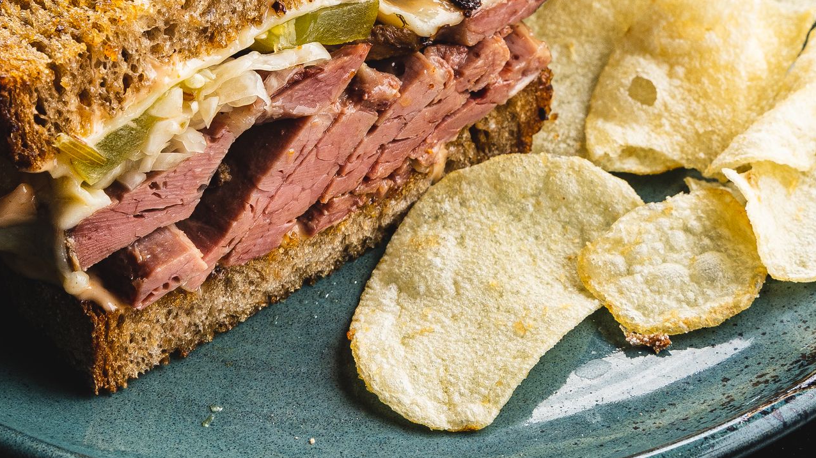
At its longest, the crisp fragment near [481, 285] measures roughly 6.1 centimetres.
The distance from the camera to the crisp fragment near [481, 285] comes out to 48.0 centimetres.
The pile of potato crisps lies at roughly 51.4 centimetres from the camera.
